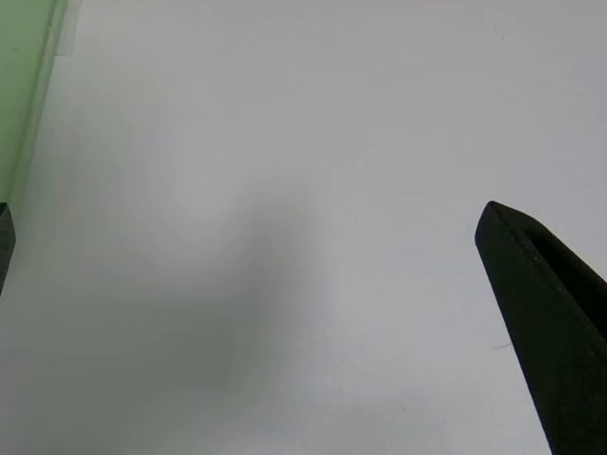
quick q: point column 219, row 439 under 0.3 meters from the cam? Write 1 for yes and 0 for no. 1
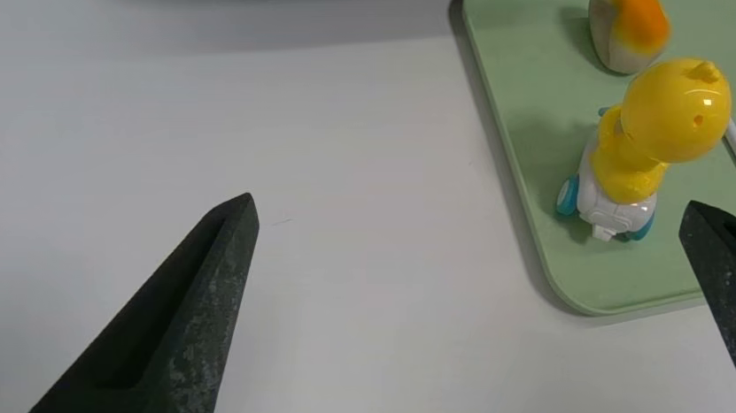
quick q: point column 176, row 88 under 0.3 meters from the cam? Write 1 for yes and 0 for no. 0
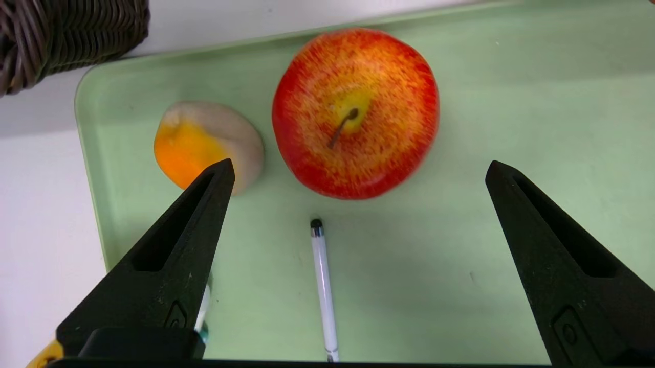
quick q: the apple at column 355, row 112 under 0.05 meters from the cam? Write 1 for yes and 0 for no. 0
